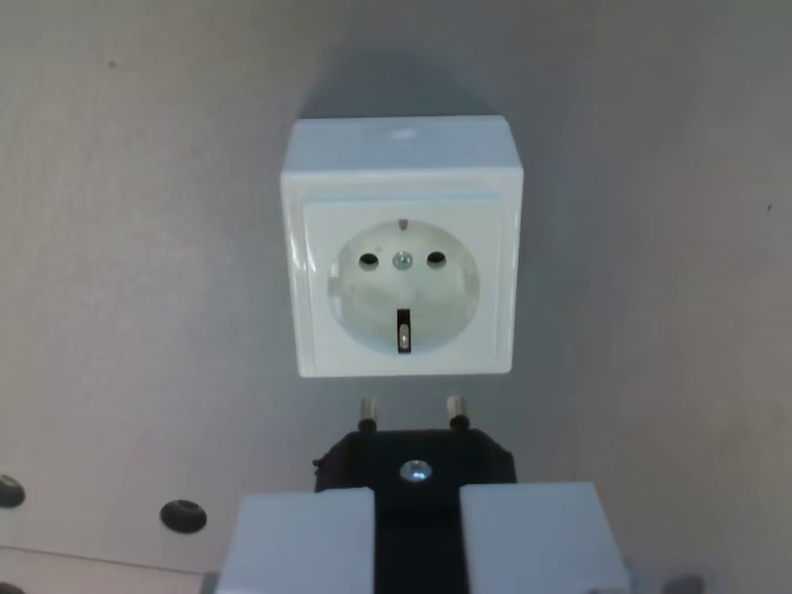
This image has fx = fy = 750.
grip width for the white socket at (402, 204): 59 mm
